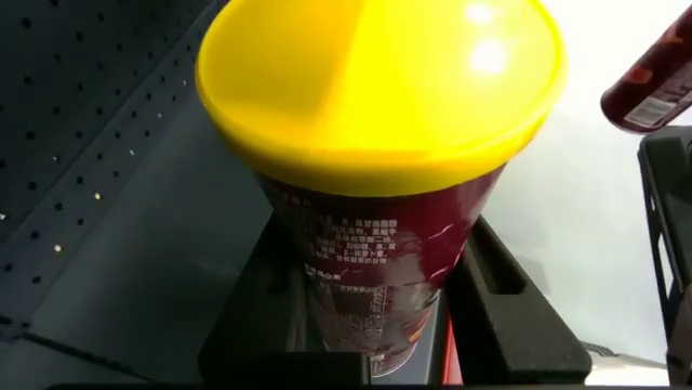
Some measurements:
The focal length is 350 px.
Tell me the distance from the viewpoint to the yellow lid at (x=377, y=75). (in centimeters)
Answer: 5.5 cm
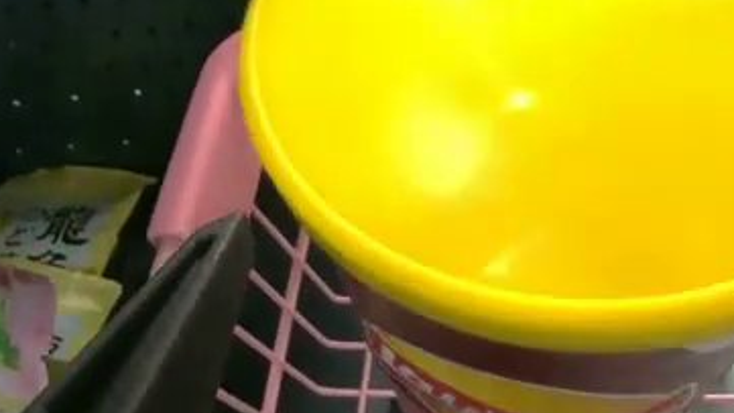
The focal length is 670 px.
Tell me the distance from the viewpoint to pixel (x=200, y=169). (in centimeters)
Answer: 20.2 cm
